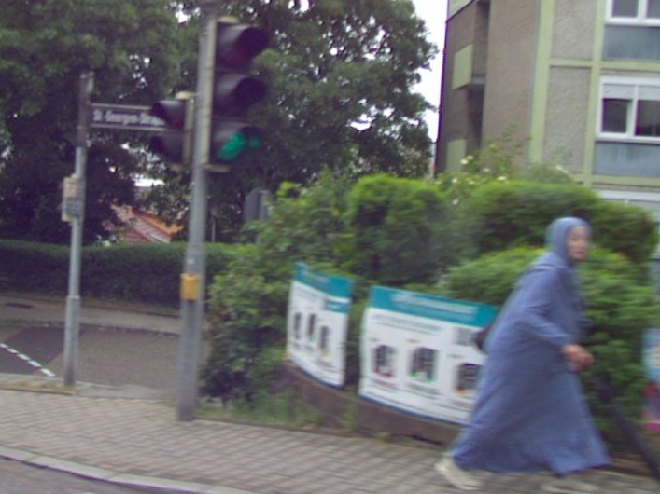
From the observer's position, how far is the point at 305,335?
832cm

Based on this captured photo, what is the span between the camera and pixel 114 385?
47.2ft

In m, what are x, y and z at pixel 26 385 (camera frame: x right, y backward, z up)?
(-4.38, -13.02, -1.98)

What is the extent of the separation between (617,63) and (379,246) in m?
16.9

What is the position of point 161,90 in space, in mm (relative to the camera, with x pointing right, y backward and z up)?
(-3850, -21045, 3502)

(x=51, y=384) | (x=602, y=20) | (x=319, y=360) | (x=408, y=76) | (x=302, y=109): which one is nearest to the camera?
(x=319, y=360)

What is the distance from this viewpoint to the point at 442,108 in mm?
34856

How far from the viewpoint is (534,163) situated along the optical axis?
24.2 metres

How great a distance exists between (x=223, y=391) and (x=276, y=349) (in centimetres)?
672

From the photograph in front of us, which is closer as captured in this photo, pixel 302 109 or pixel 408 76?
pixel 302 109

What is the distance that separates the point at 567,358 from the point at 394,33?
2748 centimetres

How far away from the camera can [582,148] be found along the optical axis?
2419 centimetres

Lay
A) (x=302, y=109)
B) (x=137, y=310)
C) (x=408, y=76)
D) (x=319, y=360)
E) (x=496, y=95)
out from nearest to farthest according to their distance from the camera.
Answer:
(x=319, y=360), (x=137, y=310), (x=496, y=95), (x=302, y=109), (x=408, y=76)

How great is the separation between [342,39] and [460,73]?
975 centimetres

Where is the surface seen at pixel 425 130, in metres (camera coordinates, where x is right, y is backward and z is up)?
(3.45, -36.54, 4.31)

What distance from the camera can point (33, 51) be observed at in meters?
18.3

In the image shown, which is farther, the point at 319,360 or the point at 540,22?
the point at 540,22

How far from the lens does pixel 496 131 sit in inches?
1081

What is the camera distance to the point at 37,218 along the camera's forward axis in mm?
32194

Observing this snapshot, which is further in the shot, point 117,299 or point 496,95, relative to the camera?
point 496,95

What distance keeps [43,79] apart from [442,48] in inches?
788

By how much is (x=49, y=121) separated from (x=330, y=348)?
14186 millimetres

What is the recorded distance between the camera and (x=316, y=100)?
89.7ft
